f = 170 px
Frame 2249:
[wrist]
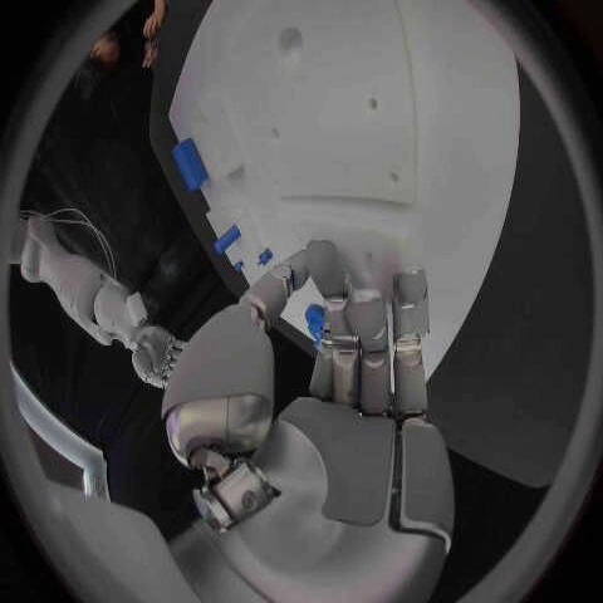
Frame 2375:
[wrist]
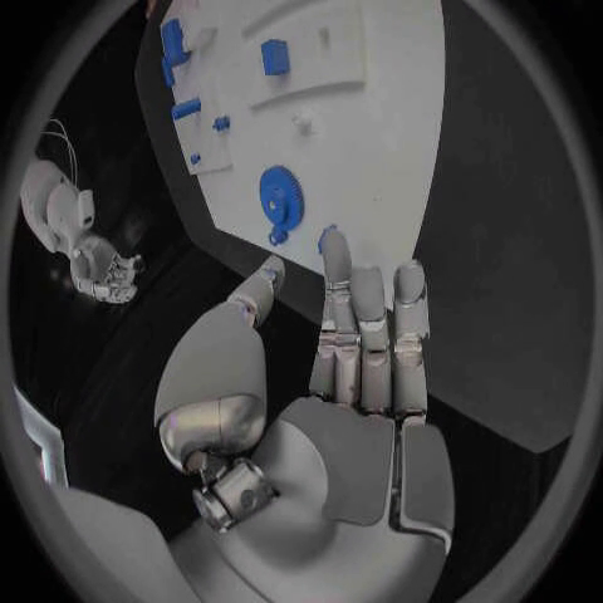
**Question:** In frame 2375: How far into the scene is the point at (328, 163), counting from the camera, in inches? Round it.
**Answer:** Roughly 5 in.

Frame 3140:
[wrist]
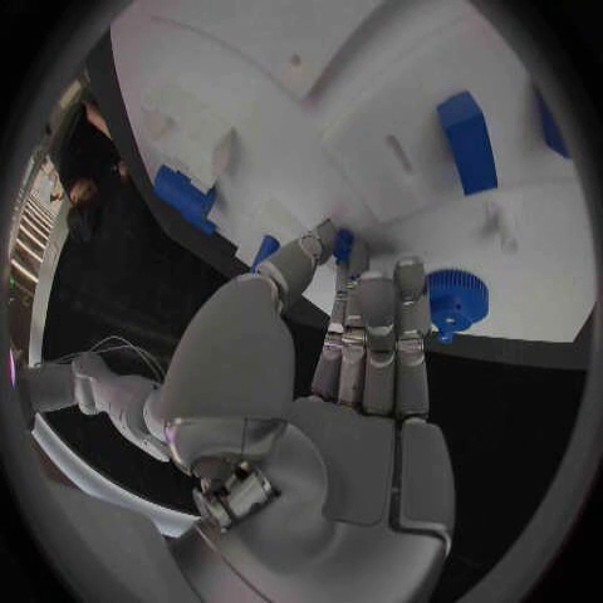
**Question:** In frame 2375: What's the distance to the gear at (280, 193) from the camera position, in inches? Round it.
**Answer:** Roughly 7 in.

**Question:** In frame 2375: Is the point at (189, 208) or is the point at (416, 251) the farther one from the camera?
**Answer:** The point at (189, 208).

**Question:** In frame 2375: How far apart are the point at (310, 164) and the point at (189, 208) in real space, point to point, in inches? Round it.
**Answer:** Roughly 18 in.

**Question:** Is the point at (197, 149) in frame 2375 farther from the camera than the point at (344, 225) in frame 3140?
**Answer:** Yep.

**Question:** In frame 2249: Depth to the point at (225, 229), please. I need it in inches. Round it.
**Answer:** Roughly 10 in.

